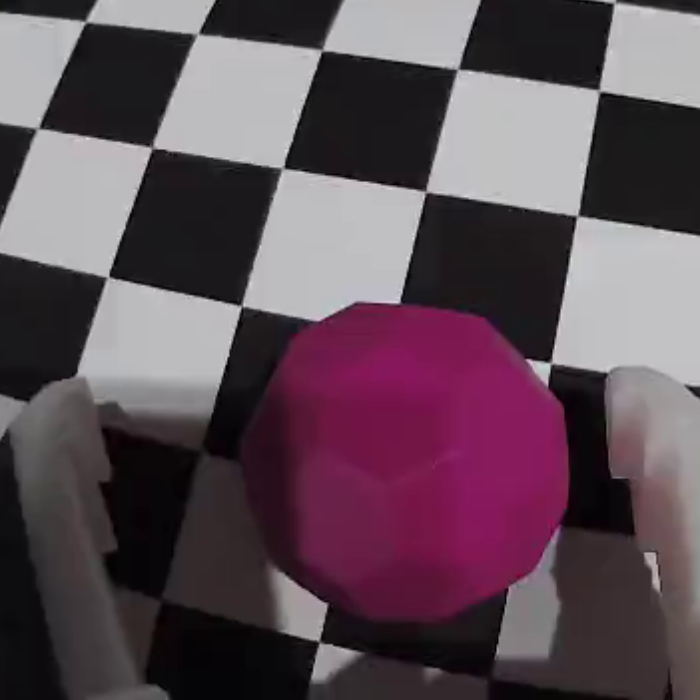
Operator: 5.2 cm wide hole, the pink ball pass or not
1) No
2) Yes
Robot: 2
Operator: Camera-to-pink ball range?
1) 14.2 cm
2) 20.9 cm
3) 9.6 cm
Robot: 3
